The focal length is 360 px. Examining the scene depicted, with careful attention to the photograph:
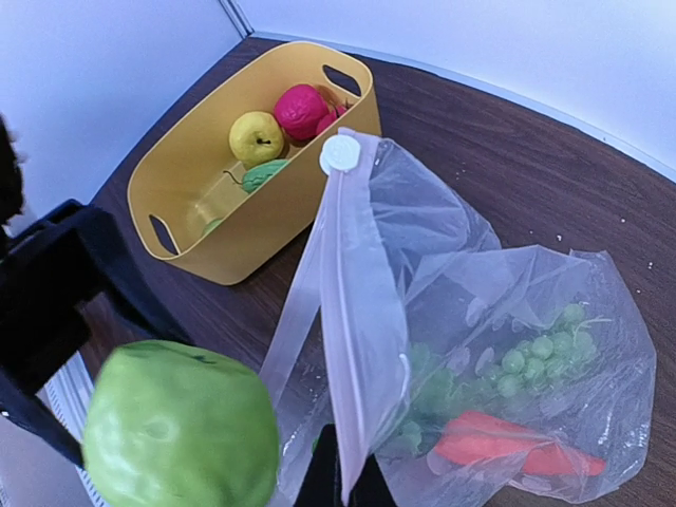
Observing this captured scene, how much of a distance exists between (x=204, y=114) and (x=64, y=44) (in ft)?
1.432

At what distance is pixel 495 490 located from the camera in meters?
0.252

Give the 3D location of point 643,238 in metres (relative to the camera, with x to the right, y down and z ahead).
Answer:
(0.331, -0.014, 0.298)

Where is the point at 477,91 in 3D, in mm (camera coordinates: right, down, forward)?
(190, -226, 448)

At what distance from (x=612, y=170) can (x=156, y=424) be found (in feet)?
1.573

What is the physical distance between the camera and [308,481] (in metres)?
0.065

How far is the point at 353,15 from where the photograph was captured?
519mm

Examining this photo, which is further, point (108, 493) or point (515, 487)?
point (515, 487)

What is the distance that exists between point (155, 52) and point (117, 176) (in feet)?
0.960

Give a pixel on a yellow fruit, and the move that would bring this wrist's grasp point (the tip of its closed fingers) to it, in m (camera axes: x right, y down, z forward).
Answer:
[256, 135], offset (-0.117, -0.207, 0.356)

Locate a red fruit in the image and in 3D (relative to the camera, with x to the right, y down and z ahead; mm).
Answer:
(304, 111), at (-50, -181, 440)

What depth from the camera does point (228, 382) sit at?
0.104m

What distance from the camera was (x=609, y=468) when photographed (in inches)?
8.77

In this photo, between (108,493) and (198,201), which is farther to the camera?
(198,201)

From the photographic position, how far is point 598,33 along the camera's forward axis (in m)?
0.274

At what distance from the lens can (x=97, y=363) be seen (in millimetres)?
455

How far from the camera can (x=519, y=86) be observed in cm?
42.2

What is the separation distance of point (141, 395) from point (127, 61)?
0.798 metres

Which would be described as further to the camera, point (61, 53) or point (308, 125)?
point (61, 53)
